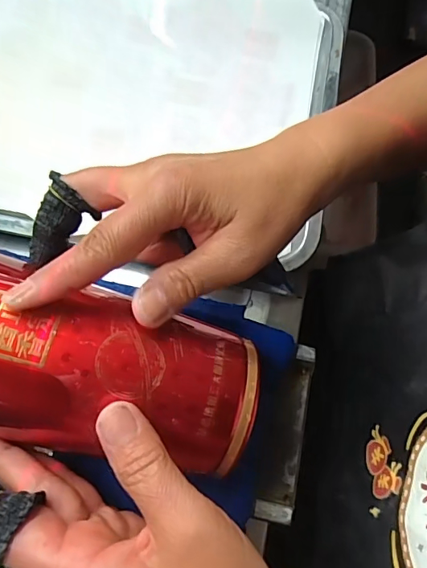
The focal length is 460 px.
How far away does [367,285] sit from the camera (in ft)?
1.11

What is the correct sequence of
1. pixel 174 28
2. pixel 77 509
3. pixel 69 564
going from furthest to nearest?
pixel 174 28 > pixel 77 509 > pixel 69 564

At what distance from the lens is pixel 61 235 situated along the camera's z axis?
0.23 meters

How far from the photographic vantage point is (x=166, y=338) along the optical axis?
8.35 inches

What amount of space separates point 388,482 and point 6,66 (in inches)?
17.78

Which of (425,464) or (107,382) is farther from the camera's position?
(425,464)

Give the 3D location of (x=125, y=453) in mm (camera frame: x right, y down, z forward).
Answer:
(-36, 68, 181)

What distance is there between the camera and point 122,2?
0.44 meters

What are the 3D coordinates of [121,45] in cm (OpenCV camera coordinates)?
(-8.8, -22.4, 42.9)

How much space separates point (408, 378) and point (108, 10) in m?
0.42

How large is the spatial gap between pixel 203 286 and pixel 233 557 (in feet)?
0.36

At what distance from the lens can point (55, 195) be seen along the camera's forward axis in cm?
22.8

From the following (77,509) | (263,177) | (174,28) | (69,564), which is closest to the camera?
(69,564)

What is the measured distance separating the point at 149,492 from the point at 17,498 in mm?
56

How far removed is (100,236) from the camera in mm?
199

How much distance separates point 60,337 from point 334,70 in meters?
0.33

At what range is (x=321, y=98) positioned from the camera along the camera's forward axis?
392mm

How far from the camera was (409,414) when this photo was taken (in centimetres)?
25.1

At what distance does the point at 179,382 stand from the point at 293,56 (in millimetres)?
343

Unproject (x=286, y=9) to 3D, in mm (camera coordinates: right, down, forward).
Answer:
(67, -255, 432)

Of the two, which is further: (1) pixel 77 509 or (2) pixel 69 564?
(1) pixel 77 509

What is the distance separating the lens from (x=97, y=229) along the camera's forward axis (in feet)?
0.66

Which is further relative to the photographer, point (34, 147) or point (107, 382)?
point (34, 147)
